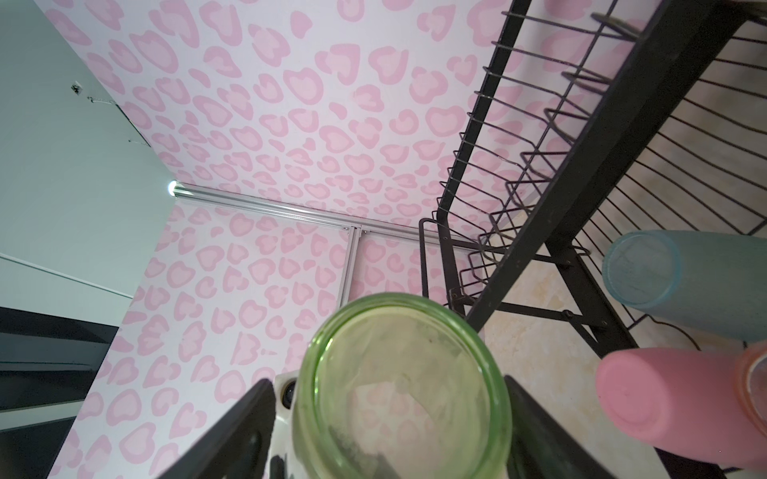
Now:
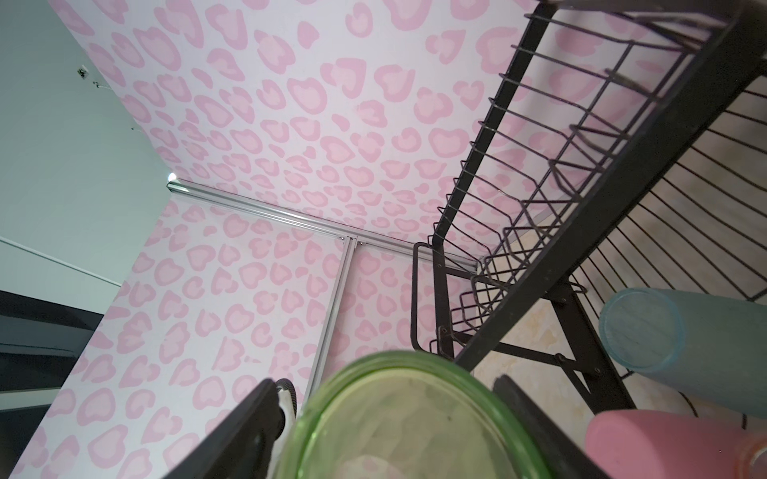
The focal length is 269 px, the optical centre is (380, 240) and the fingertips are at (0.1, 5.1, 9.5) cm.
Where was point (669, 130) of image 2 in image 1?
[653, 60]
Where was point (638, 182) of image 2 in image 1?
[627, 114]
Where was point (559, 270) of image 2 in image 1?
[559, 212]
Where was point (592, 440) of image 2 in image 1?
[601, 381]
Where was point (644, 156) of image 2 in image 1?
[631, 88]
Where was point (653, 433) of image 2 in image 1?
[657, 363]
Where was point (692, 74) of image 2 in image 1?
[670, 2]
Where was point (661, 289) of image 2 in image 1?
[658, 229]
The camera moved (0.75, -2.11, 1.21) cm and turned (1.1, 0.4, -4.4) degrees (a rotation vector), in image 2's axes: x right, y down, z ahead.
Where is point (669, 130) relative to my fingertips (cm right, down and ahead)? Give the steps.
Same point in image 1: (653, 60)
Lens distortion: small, but non-square pixels can throw off triangulation
Estimated depth: about 10.7 cm
Right of the camera: about 11.6 cm
Down from the camera: about -4.1 cm
From the fingertips = (right, down, depth) - fingertips = (11.6, -4.1, 10.7) - (0.1, 5.1, 9.5) = (11.5, -9.2, 1.2) cm
Between the fingers? no
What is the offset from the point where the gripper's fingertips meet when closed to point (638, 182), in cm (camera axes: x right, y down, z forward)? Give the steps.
Same point in image 1: (627, 114)
Lens distortion: small, but non-square pixels can throw off triangulation
Estimated depth: about 12.0 cm
Right of the camera: about 11.6 cm
Down from the camera: about -2.4 cm
From the fingertips = (right, down, depth) - fingertips = (11.6, -2.4, 12.0) - (0.1, 5.1, 9.5) = (11.5, -7.5, 2.5) cm
Between the fingers? no
